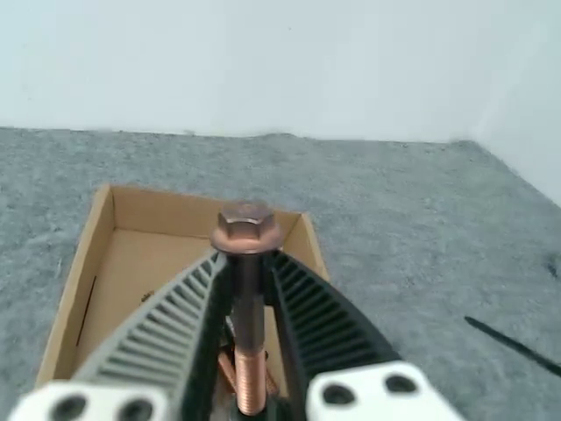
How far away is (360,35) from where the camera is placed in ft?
1.479

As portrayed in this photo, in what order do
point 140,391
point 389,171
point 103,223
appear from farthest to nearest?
point 389,171 → point 103,223 → point 140,391

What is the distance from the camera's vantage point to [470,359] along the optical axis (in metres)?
0.309

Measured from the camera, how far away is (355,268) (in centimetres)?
35.0

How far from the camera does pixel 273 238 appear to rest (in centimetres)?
11.5

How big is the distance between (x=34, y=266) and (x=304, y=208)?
0.232 metres

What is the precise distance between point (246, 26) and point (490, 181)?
416mm

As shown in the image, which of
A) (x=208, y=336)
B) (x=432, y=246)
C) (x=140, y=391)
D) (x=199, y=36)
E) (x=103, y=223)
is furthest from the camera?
(x=432, y=246)

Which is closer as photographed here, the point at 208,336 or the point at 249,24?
the point at 208,336

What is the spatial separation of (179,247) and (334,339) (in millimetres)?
229

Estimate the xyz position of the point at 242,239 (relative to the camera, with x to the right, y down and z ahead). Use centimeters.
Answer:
(-1.1, 0.8, 11.3)

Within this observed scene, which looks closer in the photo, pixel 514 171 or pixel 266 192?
pixel 266 192

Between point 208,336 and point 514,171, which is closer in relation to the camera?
point 208,336

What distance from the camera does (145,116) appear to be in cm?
40.5

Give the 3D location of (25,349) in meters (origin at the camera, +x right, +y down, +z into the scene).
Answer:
(-0.137, 0.075, 0.214)

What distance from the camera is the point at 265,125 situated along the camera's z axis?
479mm

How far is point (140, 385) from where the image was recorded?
7.7 centimetres

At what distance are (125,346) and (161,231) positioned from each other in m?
0.225

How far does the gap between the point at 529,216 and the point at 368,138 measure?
0.782 feet

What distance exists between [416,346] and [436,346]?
1.8cm

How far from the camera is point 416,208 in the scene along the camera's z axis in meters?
0.462

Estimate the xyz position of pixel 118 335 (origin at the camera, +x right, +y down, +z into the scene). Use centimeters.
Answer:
(-3.6, 2.8, 8.9)

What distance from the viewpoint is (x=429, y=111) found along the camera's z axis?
0.591m
